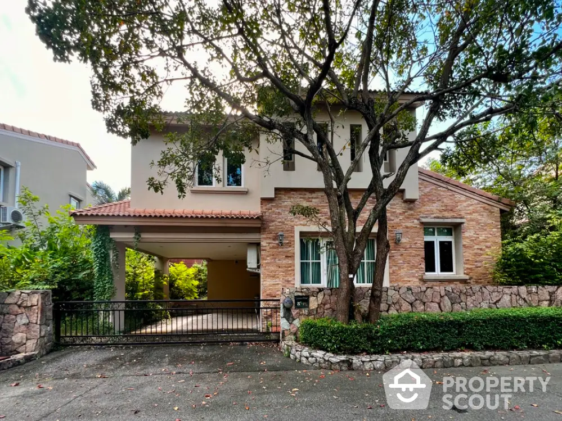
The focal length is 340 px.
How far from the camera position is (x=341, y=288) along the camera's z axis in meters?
6.71

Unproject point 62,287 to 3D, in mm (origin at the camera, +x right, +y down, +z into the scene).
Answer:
(-5753, 2026, 8836)

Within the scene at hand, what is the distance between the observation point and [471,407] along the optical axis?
452 centimetres

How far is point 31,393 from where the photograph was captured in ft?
16.8

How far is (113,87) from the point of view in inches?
265

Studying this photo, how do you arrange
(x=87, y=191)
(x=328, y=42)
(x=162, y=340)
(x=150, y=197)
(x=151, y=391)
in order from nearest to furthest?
(x=151, y=391)
(x=328, y=42)
(x=162, y=340)
(x=150, y=197)
(x=87, y=191)

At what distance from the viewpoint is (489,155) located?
8016 mm

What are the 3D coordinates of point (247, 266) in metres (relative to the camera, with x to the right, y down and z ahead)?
(-0.95, 1.61, 9.62)

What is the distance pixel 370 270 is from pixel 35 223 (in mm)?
11016

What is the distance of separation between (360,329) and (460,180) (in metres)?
11.8

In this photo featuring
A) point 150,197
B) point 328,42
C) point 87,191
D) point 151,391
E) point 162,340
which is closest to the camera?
point 151,391

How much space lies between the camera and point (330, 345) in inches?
247

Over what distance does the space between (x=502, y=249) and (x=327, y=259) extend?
17.1 ft

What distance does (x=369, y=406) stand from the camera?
454 cm

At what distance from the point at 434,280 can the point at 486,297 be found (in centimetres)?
158

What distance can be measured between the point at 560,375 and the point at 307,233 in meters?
5.95

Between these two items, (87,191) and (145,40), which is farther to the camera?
(87,191)

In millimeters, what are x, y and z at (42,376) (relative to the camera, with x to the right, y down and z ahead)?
(-4175, 2905, 5883)

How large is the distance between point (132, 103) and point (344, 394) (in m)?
6.67

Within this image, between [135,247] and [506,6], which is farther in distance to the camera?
[135,247]

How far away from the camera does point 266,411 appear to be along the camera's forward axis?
441cm

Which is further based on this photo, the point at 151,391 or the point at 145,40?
the point at 145,40

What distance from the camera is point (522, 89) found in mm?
6062
